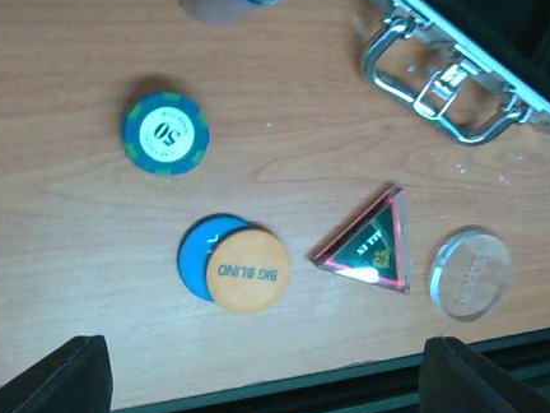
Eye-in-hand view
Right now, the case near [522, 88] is 25.5 cm from the gripper tips.
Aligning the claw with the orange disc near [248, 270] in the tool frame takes 0.9 cm left and 8.7 cm down.
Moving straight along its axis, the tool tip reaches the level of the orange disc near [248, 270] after 15.8 cm.
